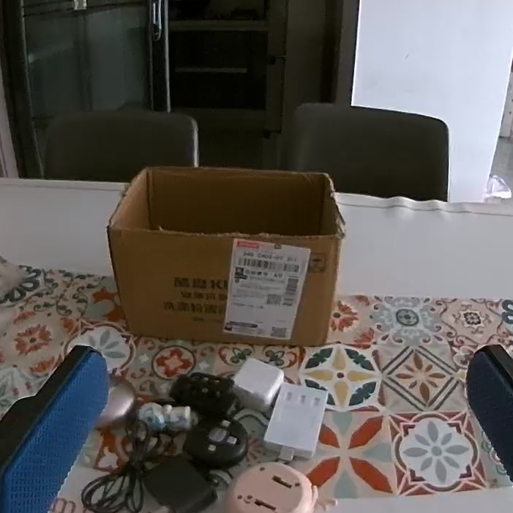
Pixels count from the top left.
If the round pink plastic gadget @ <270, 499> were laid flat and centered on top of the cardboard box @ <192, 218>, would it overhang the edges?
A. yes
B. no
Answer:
B.
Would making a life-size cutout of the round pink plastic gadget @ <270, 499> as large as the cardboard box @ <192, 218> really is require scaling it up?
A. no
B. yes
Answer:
B.
